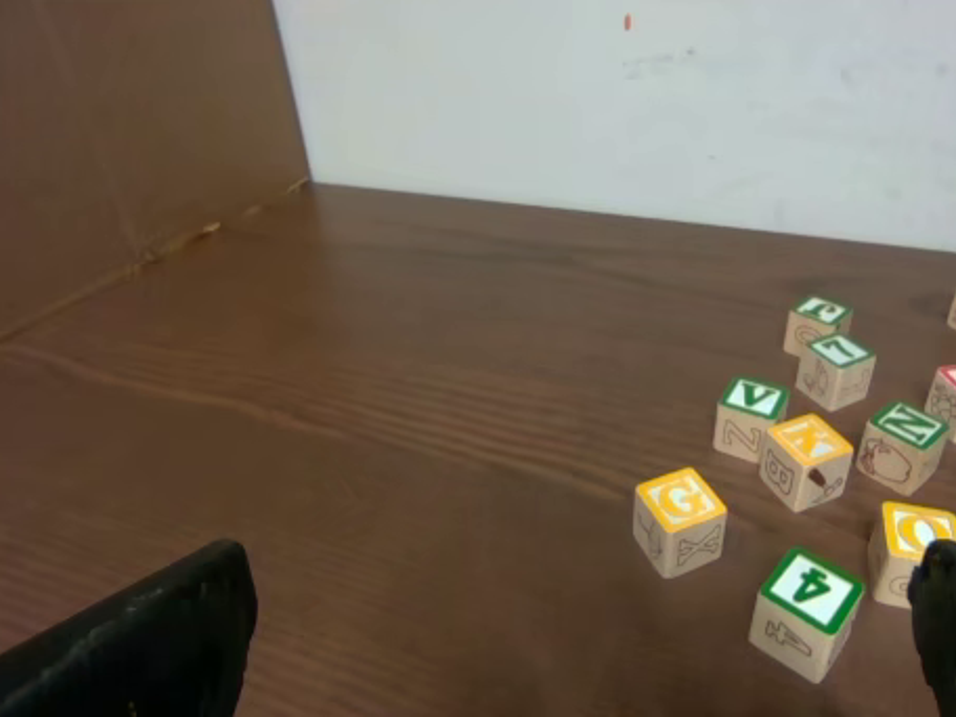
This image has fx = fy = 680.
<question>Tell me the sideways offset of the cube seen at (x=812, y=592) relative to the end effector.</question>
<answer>Right by 8.8 cm.</answer>
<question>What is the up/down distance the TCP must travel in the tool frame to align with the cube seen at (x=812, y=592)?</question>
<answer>Down by 12.3 cm.</answer>
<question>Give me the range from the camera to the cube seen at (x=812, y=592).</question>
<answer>Approx. 25.3 cm.</answer>
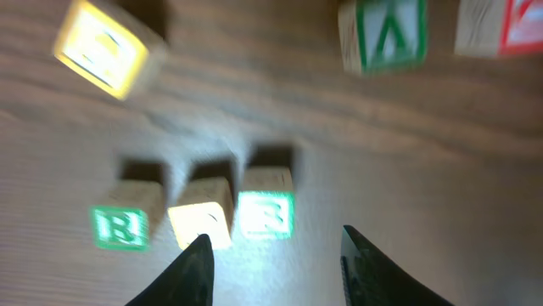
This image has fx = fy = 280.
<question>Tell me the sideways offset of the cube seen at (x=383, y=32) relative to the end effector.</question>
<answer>Right by 5.0 cm.</answer>
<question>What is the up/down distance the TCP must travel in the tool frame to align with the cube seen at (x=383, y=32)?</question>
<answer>Up by 6.9 cm.</answer>
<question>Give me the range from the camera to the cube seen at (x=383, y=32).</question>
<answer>Approx. 11.9 cm.</answer>
